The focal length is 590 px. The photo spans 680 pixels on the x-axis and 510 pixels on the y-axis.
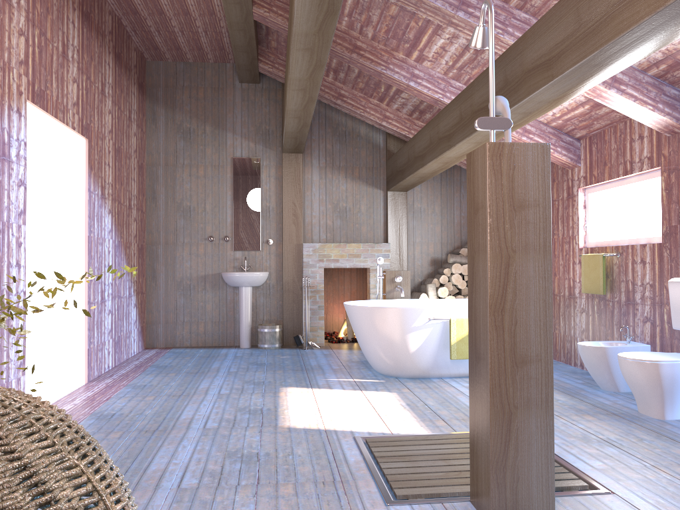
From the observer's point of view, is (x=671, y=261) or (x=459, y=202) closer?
(x=671, y=261)

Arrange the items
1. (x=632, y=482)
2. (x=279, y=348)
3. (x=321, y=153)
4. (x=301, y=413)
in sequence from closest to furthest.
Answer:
(x=632, y=482) < (x=301, y=413) < (x=279, y=348) < (x=321, y=153)

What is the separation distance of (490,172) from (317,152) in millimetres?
5584

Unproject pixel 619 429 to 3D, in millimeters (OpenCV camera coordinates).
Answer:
(1702, 1060, 3582)

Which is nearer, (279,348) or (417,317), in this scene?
(417,317)

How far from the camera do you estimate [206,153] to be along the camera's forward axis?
7.53 metres

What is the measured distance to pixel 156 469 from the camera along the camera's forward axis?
2.92 m

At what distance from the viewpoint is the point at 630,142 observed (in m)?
4.88

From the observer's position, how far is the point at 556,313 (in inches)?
245

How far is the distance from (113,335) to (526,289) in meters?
4.84

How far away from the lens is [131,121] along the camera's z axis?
6.74 meters

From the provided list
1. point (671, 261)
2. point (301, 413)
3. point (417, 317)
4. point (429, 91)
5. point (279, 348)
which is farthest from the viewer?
point (279, 348)

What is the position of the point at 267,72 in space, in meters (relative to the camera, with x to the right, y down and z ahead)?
(-0.87, -2.19, 7.05)

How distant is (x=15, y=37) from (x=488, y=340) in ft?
11.6

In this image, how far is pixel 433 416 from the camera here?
12.8 ft

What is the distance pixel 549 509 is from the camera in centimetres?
227

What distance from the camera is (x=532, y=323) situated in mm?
2275

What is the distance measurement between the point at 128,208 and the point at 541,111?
464 centimetres

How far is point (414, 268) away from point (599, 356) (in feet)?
11.3

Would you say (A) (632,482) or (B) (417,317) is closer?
(A) (632,482)

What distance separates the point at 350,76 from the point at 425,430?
4.38m

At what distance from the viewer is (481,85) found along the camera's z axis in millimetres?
4207

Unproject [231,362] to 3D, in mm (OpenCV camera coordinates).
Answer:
(-1145, 1131, 6209)
